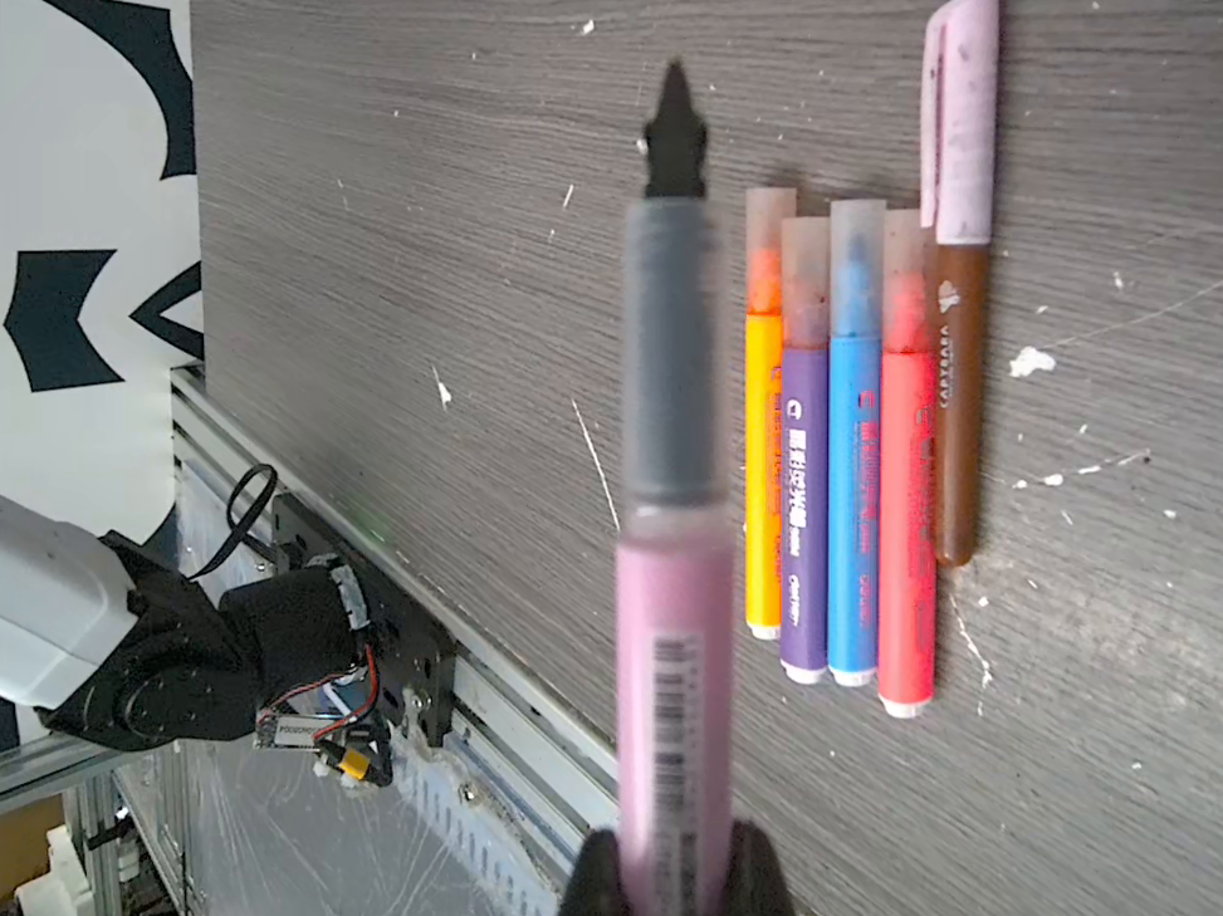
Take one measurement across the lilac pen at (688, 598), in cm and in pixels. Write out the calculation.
True size ≈ 1.1 cm
Edge pixels: (617, 598), (735, 598)
Size in pixels = 735 - 617 = 118 px
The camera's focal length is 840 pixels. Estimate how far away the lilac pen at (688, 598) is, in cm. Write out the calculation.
Distance = focal length · true size / size in pixels = 840 · 1.1 / 118 = 7.8 cm
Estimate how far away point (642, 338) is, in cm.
7.9
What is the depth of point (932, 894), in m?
0.254
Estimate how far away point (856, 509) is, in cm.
24.1
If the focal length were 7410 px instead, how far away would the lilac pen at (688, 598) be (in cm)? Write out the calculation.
Distance = focal length · true size / size in pixels = 7410 · 1.1 / 118 = 69.1 cm
